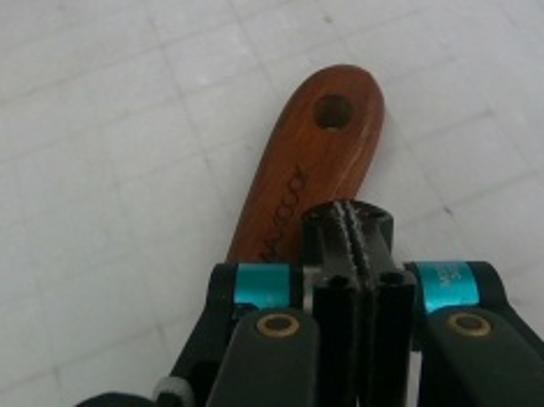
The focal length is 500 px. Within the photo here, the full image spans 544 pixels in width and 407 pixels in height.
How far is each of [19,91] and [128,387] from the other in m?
0.091

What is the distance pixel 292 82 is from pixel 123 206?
0.180 ft

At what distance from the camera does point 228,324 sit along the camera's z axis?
7.6 cm

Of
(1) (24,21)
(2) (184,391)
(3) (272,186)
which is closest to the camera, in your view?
(2) (184,391)

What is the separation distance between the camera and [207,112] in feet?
0.443

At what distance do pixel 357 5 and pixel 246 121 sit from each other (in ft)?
0.162

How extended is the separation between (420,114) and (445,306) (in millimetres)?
66

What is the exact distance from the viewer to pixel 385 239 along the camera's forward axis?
0.089m

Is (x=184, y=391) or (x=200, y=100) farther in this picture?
(x=200, y=100)

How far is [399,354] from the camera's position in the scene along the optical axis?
7.3 cm

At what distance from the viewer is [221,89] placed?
0.452 ft

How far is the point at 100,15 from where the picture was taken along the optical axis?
156mm

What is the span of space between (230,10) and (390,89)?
54mm

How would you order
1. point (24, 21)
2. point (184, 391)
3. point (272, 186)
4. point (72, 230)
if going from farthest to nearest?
1. point (24, 21)
2. point (72, 230)
3. point (272, 186)
4. point (184, 391)

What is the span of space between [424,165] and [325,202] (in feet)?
0.119

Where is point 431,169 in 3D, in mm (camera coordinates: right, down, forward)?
(38, -8, 120)

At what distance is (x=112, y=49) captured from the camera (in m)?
0.149

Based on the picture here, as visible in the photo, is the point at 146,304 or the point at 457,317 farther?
the point at 146,304

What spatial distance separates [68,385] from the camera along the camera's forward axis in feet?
0.347

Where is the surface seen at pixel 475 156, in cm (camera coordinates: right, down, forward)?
(4.9, -1.1, 12.0)

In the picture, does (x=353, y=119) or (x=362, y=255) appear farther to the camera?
(x=353, y=119)

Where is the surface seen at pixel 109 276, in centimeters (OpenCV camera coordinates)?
(-3.7, 1.7, 11.6)

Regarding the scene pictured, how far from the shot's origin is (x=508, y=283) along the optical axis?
0.344 feet
